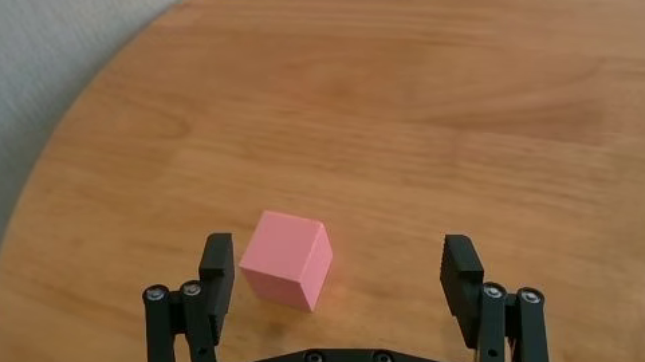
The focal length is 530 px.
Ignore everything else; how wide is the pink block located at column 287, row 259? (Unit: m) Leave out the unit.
0.040

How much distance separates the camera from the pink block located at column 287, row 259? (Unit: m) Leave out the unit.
0.229

